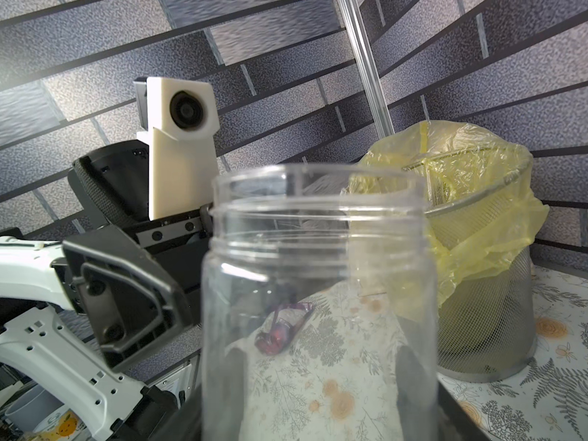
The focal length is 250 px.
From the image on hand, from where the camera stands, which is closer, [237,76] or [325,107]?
[237,76]

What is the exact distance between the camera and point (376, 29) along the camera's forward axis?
648 millimetres

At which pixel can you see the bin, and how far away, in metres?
(496, 324), 0.298 metres

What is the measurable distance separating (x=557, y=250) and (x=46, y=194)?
1.074 metres

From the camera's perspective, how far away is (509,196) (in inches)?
9.32

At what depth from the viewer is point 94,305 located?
12.2 centimetres

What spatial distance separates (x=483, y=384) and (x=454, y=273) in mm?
219

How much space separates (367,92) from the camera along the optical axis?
2.403 feet

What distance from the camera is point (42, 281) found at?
304 millimetres

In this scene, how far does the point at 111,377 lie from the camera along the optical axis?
15.39 inches

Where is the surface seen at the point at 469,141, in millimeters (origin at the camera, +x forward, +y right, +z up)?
(377, 286, 120)

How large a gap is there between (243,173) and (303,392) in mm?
55

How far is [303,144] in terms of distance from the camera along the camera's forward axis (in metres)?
0.710

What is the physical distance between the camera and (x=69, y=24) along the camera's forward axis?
55.1 cm

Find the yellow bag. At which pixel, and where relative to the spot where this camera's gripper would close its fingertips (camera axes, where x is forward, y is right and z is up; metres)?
(476, 171), offset (0.275, 0.282, 0.124)

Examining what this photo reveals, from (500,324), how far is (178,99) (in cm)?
41.7

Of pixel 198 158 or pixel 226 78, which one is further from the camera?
pixel 226 78

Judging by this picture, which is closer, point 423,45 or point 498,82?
point 498,82

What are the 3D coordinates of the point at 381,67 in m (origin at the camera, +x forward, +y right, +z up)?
(0.686, 0.253, 0.406)
